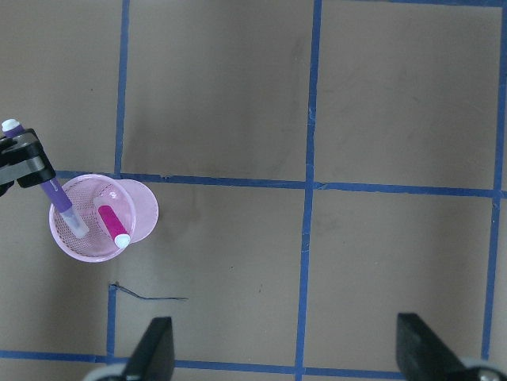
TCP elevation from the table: 313mm
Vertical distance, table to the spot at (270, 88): 0mm
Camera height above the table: 471mm
